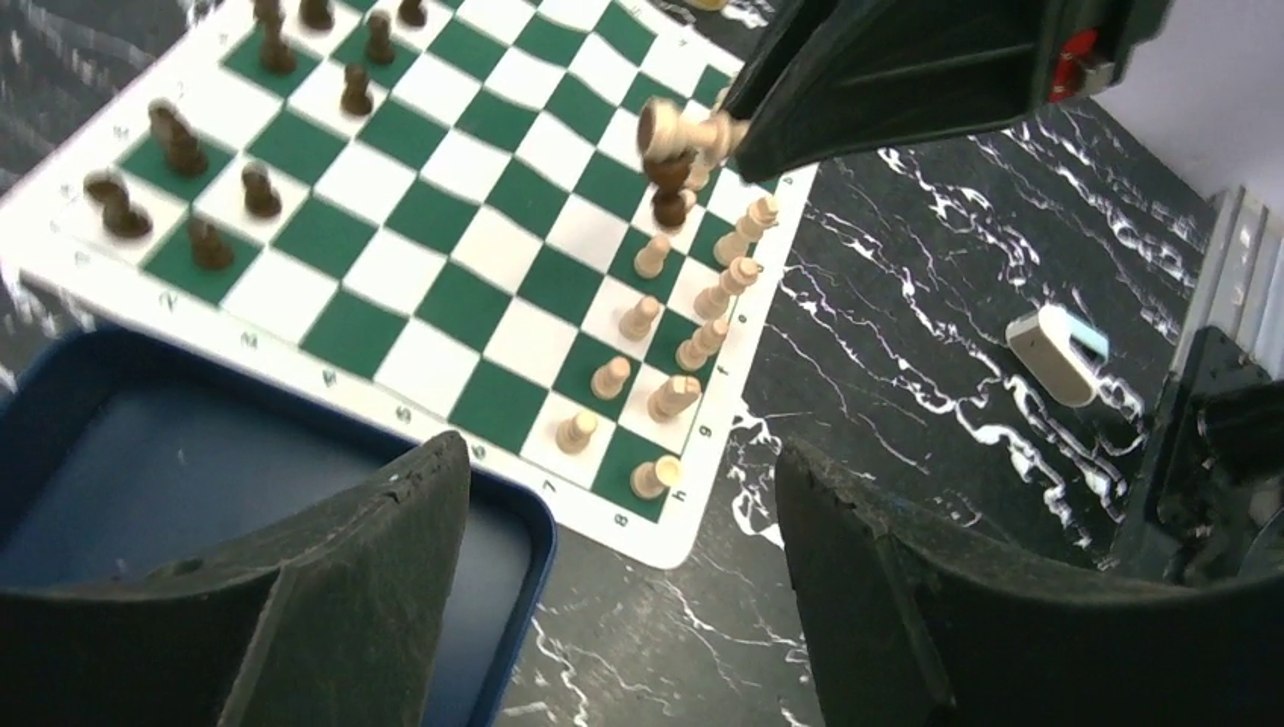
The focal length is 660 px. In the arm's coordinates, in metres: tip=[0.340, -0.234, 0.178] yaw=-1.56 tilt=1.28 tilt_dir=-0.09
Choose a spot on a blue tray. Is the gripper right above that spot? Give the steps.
Blue tray: pixel (162, 453)
Where the gripper would land: (505, 540)
Offset right in the image ≈ -0.140 m
Offset up in the image ≈ 0.027 m
Image right, in the arm's axes = (cos(yaw), sin(yaw)) = (cos(-1.56), sin(-1.56)) = (0.011, -1.000)
Image up, in the arm's axes = (-sin(yaw), cos(yaw)) = (1.000, 0.011)
Move = offset right * image right + offset up * image up = -0.140 * (0.011, -1.000) + 0.027 * (1.000, 0.011) = (0.025, 0.140) m
New position = tip + move = (0.340, -0.234) + (0.025, 0.140) = (0.365, -0.094) m
Length of the move = sqrt(0.025^2 + 0.140^2) = 0.142 m
Lined up (within 0.02 m)? 0.142 >= 0.02, so no
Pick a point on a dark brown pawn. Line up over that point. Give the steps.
Dark brown pawn: pixel (211, 250)
Where the gripper would land: (505, 540)
Offset right in the image ≈ -0.139 m
Offset up in the image ≈ 0.114 m
Image right, in the arm's axes = (cos(yaw), sin(yaw)) = (cos(-1.56), sin(-1.56)) = (0.011, -1.000)
Image up, in the arm's axes = (-sin(yaw), cos(yaw)) = (1.000, 0.011)
Move = offset right * image right + offset up * image up = -0.139 * (0.011, -1.000) + 0.114 * (1.000, 0.011) = (0.112, 0.140) m
New position = tip + move = (0.340, -0.234) + (0.112, 0.140) = (0.452, -0.094) m
Length of the move = sqrt(0.112^2 + 0.140^2) = 0.179 m
Lined up already (within 0.02 m)? 0.179 >= 0.02, so no
